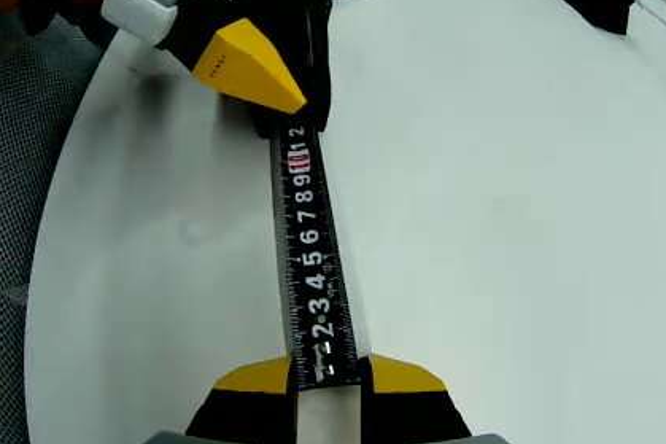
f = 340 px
[request] narrower than 5 cm, the black white-numbered blade?
[reply] Yes.
